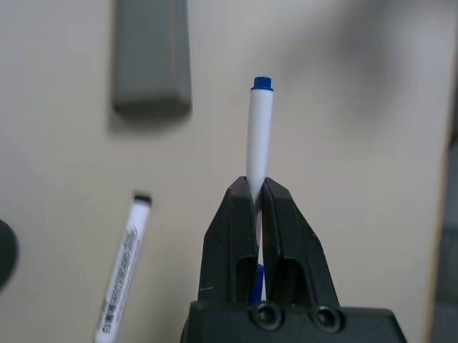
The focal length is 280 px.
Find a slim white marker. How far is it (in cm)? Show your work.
Position in the image: (127, 253)
Edge pixels: (114, 267), (132, 272)
Size in the image = √((132 − 114)² + (272 − 267)²) = 19 px
Real size ≈ 1.3 cm
Depth = focal length × real size / size in the image = 280 × 1.3 / 19 = 19.2 cm
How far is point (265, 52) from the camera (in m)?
0.271
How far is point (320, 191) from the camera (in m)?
0.234
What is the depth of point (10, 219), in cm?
21.6
